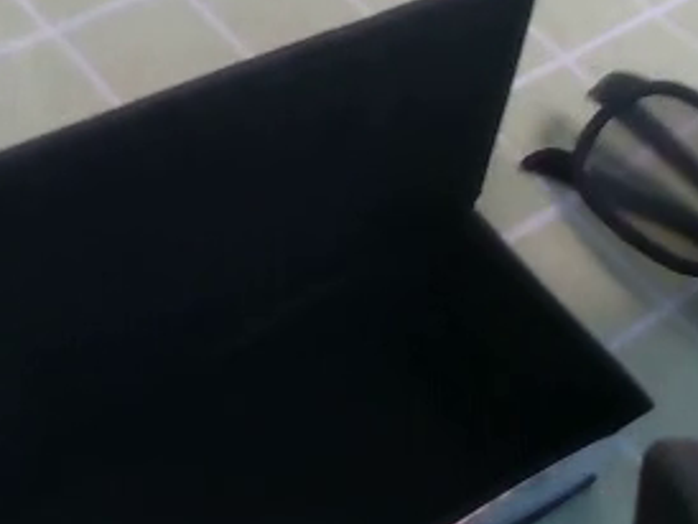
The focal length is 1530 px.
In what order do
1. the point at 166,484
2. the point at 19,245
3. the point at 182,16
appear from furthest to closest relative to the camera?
the point at 182,16, the point at 166,484, the point at 19,245

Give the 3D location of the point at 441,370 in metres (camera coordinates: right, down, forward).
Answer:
(0.022, 0.026, 0.375)

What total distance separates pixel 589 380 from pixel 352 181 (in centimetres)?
7.5

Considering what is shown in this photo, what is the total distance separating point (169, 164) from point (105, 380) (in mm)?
60

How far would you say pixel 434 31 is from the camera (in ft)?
1.022

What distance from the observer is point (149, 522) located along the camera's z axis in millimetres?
326

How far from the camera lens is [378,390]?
36.7cm

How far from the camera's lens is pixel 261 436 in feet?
1.143

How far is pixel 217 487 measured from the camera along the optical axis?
0.337 metres

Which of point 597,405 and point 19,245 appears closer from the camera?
point 19,245

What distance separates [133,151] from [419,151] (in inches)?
3.57

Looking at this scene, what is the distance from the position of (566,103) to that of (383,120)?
0.159 meters

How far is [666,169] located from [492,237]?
0.102m

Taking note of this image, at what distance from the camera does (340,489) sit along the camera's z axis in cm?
34.8

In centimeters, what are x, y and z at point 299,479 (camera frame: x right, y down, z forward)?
(-1.1, 4.9, 34.5)

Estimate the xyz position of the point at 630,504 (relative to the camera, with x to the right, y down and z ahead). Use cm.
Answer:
(6.9, 6.0, 39.4)

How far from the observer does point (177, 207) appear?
0.954 feet

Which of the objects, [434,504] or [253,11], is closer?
[434,504]

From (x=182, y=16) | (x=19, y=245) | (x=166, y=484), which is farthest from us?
(x=182, y=16)

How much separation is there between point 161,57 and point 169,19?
0.051 feet

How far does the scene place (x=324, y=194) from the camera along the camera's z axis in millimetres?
328

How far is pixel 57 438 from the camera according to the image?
0.319 meters
